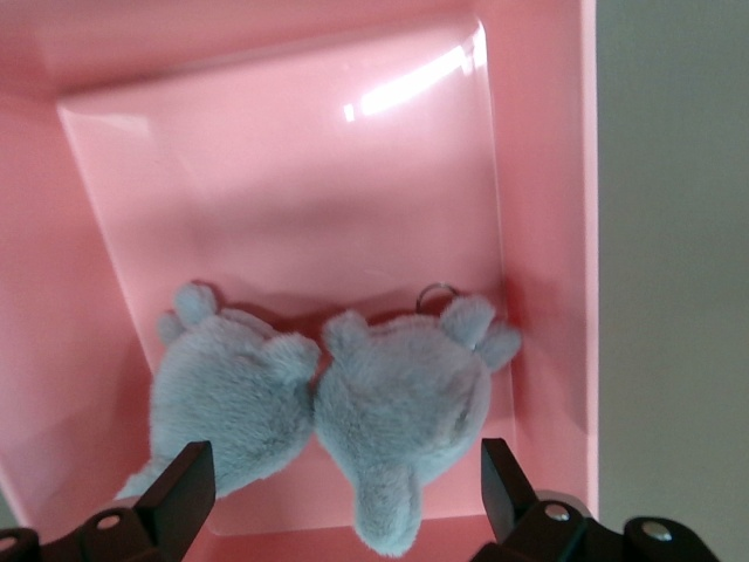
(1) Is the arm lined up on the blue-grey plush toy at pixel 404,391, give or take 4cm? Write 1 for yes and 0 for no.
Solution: 1
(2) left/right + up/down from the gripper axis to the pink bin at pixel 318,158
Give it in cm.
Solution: left: 1.8cm / up: 11.5cm
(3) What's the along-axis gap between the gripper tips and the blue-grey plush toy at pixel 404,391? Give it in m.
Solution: approx. 0.043m
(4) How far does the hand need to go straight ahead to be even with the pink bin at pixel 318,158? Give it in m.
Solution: approx. 0.082m
